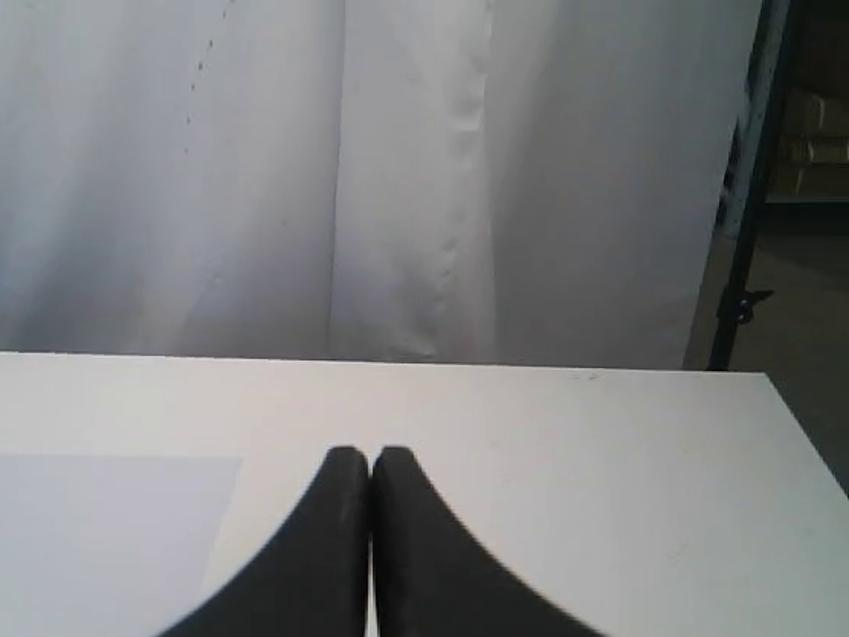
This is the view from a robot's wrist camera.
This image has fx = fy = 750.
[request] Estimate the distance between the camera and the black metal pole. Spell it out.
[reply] ninety-one centimetres
